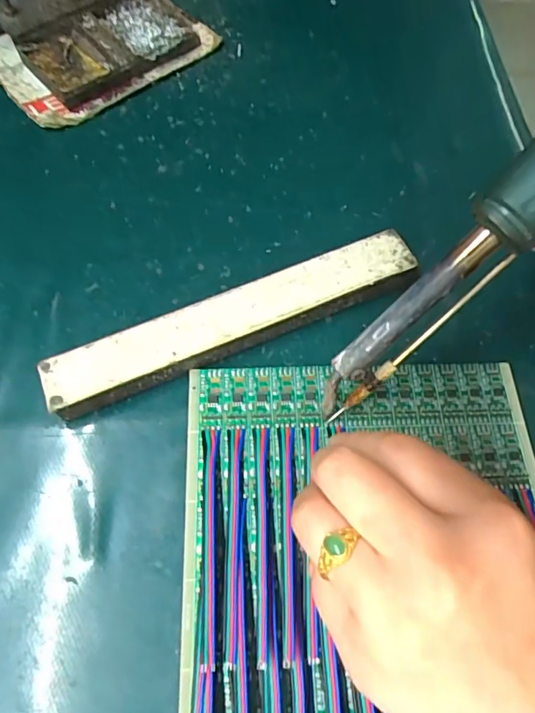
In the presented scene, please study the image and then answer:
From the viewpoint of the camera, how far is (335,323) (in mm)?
268

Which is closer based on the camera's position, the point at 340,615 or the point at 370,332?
the point at 340,615

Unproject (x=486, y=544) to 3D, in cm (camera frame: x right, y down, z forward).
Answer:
(6.4, 5.5, 14.1)

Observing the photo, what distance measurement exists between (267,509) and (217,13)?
373 millimetres

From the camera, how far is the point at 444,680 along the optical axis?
140mm

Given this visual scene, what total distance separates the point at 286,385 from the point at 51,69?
11.03 inches

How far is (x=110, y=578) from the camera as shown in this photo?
20.9 centimetres

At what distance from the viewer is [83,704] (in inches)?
7.43

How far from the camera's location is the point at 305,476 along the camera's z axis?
0.746ft

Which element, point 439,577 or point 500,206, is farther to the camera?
point 500,206

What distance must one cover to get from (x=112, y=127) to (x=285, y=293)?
18.2cm

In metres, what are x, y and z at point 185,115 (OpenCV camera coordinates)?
(-0.056, -0.165, 0.332)

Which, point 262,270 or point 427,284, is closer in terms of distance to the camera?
point 427,284

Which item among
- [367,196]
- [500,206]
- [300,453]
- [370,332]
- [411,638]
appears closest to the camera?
[411,638]

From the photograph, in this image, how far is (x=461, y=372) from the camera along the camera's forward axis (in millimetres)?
252

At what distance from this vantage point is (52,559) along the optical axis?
21.1 centimetres

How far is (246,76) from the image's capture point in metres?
0.350

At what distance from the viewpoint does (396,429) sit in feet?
0.785

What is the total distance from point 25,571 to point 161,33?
0.351m

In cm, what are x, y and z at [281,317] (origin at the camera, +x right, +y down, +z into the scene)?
(0.7, -2.0, 24.7)

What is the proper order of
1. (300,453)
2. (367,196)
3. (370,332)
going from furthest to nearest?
(367,196)
(300,453)
(370,332)

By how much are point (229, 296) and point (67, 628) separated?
0.164m

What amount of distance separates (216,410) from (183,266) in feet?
0.302
